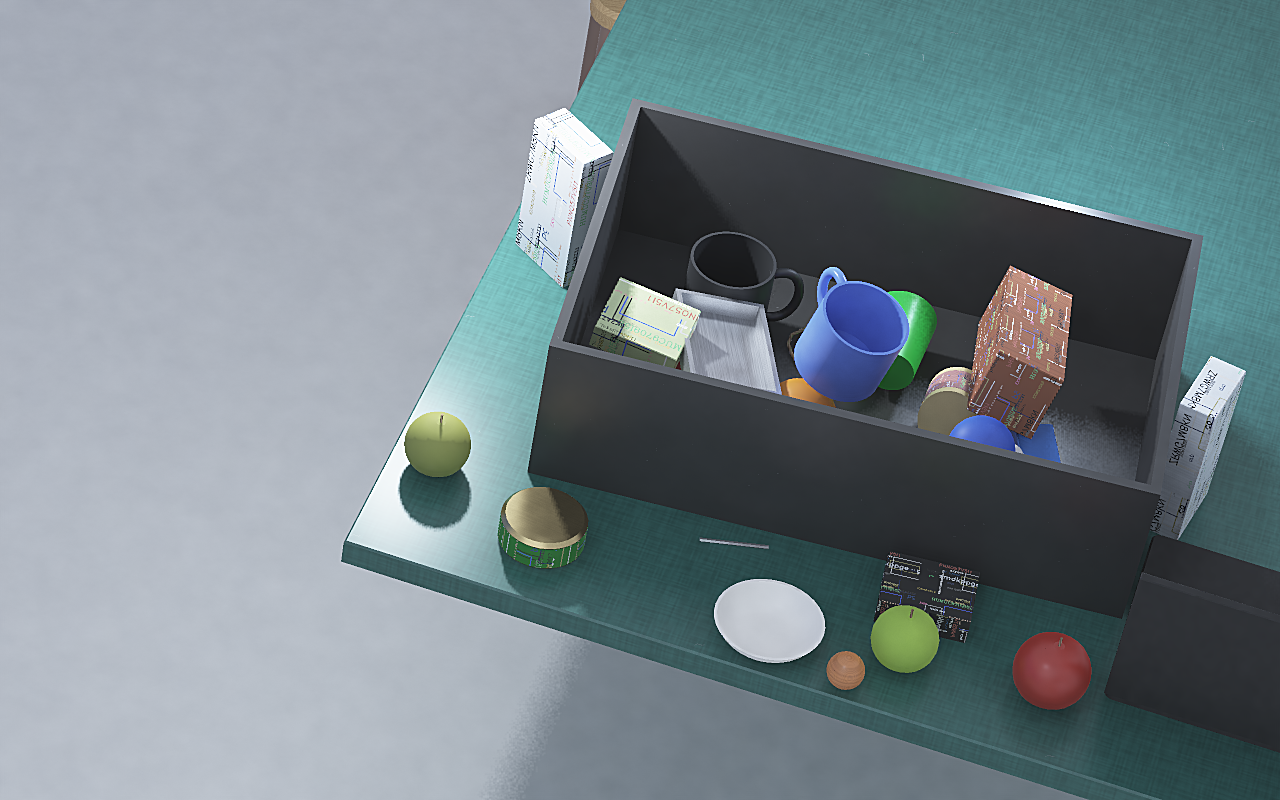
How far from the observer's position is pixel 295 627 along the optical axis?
500.2 centimetres

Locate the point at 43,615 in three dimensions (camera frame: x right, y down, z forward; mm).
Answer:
(-690, 249, 4959)

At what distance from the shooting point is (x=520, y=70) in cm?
582.2

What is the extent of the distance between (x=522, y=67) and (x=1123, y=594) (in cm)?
188.6

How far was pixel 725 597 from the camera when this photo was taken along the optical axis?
4.101 metres

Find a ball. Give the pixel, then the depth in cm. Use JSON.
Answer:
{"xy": [845, 670], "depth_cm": 404.2}

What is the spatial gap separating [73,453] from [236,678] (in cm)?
40.8

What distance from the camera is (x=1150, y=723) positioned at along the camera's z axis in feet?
13.423

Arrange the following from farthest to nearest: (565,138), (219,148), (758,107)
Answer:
(219,148) > (758,107) > (565,138)

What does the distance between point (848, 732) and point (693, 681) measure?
0.627 feet

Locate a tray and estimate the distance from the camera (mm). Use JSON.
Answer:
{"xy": [729, 342], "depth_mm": 4282}

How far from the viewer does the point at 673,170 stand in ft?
14.571

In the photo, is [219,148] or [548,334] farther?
[219,148]

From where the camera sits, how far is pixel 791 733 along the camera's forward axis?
4990 mm

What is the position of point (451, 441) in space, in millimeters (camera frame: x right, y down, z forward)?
(-183, 40, 4162)

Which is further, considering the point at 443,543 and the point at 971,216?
the point at 971,216

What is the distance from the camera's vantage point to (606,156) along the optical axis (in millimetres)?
4335

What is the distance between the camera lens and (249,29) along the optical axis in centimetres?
580.4

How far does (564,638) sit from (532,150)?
856 millimetres
